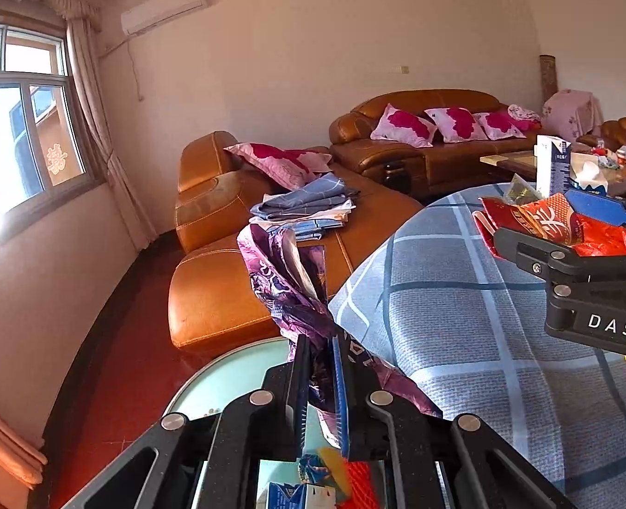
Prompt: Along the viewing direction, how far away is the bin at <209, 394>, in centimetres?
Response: Close to 24.4 cm.

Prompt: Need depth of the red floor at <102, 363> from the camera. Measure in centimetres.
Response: 121.0 cm.

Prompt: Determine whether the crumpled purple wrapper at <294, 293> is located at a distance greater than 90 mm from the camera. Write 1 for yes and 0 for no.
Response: 1

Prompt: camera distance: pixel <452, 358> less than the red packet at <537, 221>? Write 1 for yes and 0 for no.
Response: 0

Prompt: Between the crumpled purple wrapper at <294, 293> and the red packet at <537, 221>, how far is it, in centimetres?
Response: It comes to 16.5 cm.

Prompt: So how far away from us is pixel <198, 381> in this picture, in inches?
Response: The depth is 9.2 in.

